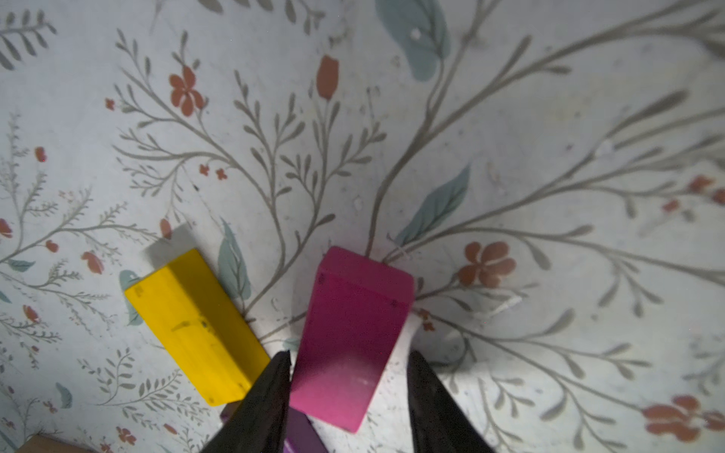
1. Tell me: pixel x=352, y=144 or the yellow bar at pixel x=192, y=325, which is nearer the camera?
Going with pixel x=352, y=144.
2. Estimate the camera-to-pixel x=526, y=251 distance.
I'd estimate 7.3 centimetres.
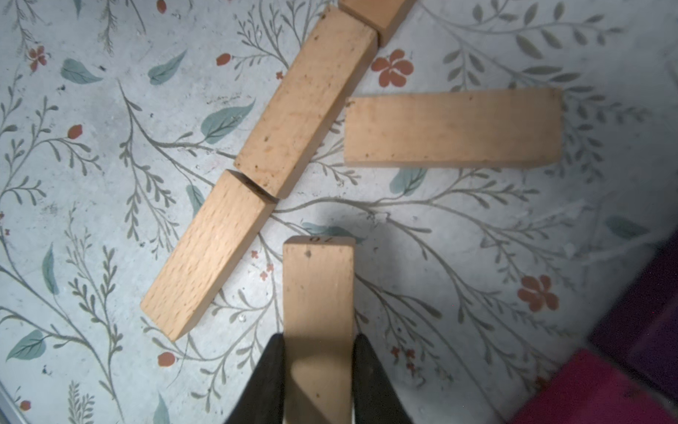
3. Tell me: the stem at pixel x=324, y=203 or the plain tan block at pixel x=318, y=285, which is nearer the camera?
Going with the plain tan block.
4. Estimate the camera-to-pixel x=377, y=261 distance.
I'd estimate 11.2 centimetres.
